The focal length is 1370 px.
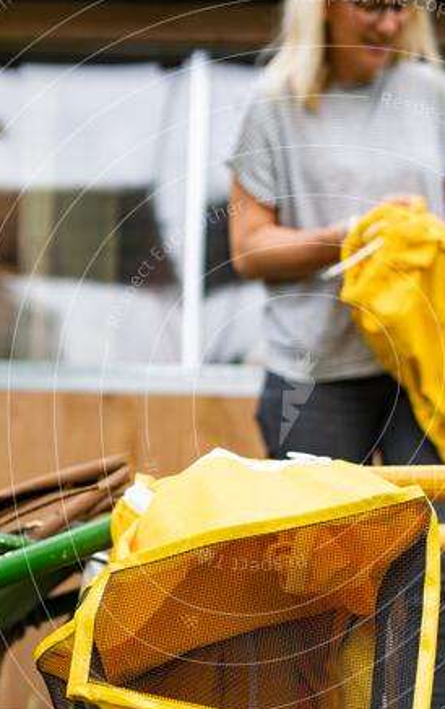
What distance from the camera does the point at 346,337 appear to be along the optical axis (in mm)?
2342

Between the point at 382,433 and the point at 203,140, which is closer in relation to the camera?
the point at 382,433

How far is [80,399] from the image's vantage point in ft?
12.7

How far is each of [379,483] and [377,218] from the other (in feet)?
2.88

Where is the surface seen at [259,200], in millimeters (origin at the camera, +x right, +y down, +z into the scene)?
(65, -268, 2413)

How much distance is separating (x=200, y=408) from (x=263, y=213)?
56.7 inches

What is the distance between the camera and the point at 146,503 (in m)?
1.45

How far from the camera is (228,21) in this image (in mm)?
3979

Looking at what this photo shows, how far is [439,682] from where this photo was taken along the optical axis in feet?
7.27

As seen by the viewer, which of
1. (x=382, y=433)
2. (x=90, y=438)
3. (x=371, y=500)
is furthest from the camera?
(x=90, y=438)

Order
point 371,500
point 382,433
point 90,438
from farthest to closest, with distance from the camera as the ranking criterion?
point 90,438 → point 382,433 → point 371,500

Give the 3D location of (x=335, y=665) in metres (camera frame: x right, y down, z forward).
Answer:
(0.12, 0.32, 1.39)

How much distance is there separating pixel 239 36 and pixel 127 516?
270 cm

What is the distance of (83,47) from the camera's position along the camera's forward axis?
4.14 m

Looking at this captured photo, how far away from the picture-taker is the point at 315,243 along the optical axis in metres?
2.28

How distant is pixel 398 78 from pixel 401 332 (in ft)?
1.86

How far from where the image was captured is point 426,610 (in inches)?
52.1

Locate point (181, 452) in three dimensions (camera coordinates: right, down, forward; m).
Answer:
(-0.11, 0.27, 3.76)

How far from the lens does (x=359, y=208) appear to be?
97.0 inches

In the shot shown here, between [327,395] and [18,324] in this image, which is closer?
[327,395]

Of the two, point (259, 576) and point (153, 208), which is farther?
point (153, 208)

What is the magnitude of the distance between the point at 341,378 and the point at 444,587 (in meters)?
0.40

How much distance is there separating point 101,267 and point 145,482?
110 inches
